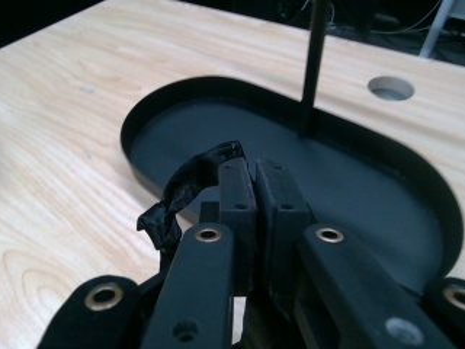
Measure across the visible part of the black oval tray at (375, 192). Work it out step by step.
True size: about 29.7 cm
Opposite edges: (129, 112), (462, 235)
Size in the image = sqrt((462 - 129)^2 + (235 - 112)^2) = 355 px
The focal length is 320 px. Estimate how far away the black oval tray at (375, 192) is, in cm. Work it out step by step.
Depth = focal length * true size / size in the image = 320 * 29.7 / 355 = 26.8 cm
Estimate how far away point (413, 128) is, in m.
0.31
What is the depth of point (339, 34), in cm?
174.6
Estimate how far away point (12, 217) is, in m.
0.28
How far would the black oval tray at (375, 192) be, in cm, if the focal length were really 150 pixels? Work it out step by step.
Depth = focal length * true size / size in the image = 150 * 29.7 / 355 = 12.5 cm
